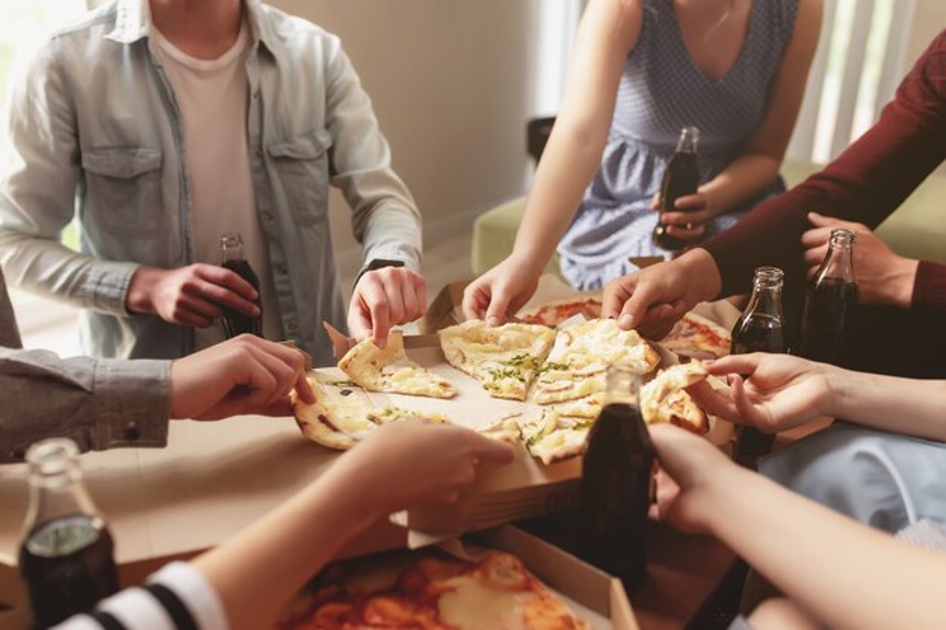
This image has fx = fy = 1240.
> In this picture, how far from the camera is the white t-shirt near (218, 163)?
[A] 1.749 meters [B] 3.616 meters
[A]
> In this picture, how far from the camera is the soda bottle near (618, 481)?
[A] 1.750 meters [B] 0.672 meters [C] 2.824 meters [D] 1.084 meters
[D]
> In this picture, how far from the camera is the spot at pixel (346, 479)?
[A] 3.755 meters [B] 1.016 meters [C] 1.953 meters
[B]
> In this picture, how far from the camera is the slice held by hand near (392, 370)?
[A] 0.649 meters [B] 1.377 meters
[B]
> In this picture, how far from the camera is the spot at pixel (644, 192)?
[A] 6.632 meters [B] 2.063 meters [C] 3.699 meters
[B]
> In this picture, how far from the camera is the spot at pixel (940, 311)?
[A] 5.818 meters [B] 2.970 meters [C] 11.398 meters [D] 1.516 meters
[D]
